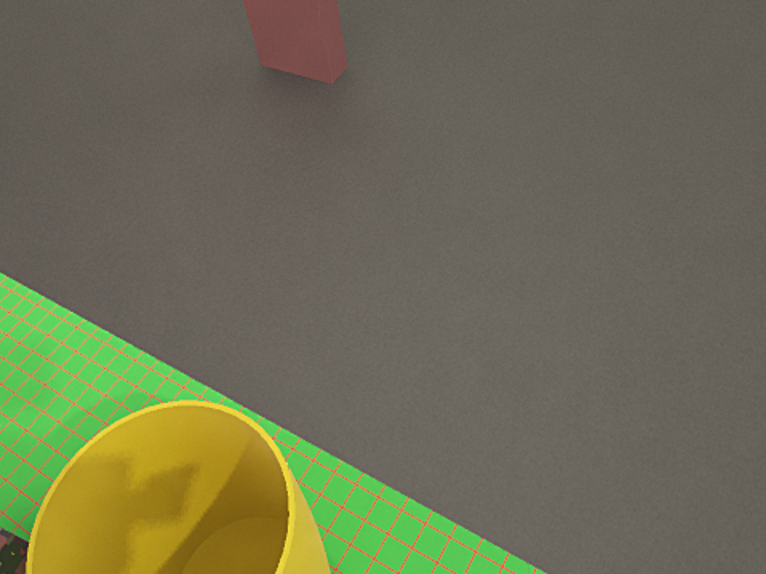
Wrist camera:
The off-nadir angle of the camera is 37°.
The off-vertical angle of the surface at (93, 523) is 2°.
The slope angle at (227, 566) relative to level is 0°.
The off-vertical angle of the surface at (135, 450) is 1°.
